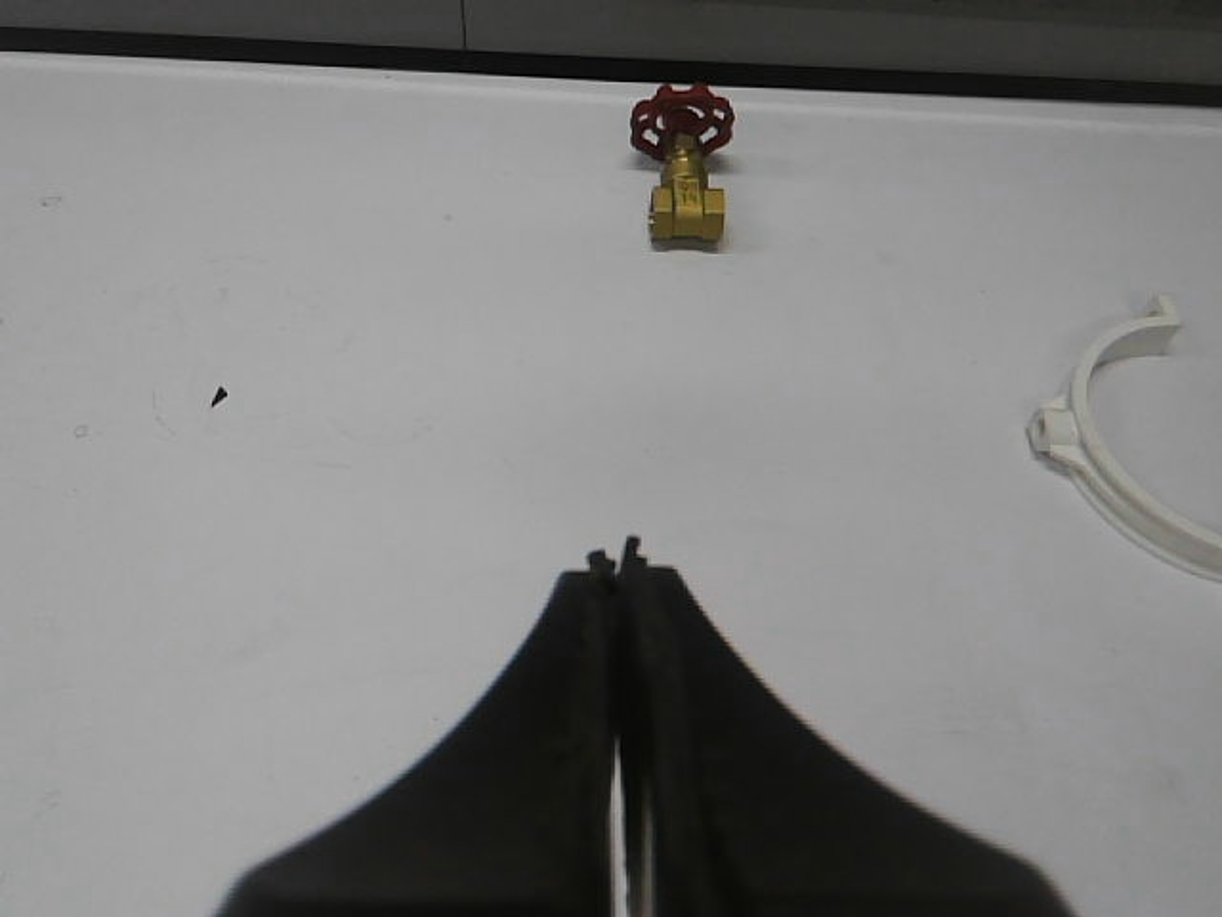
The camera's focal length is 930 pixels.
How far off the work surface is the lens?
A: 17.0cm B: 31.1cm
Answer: B: 31.1cm
